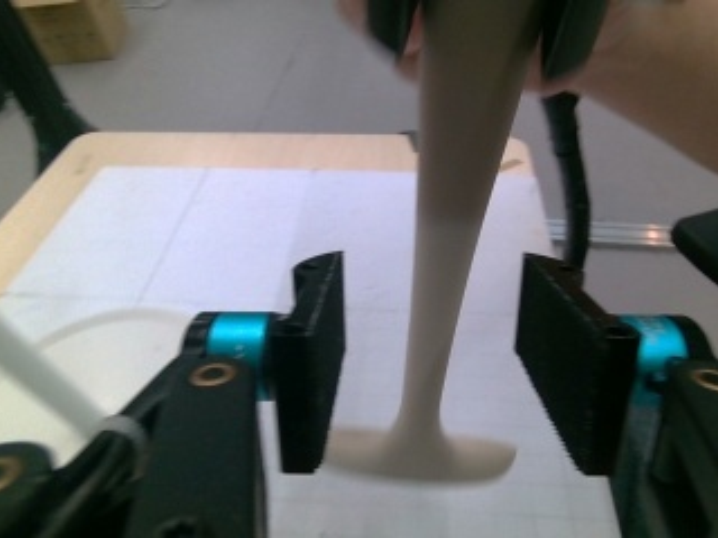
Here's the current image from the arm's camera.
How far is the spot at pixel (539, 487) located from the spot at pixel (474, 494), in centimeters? 4.3
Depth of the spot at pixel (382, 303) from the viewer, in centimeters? 42.4
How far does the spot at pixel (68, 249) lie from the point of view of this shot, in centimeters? 49.4
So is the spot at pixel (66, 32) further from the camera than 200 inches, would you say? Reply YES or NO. NO.
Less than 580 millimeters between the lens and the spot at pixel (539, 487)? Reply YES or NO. YES.
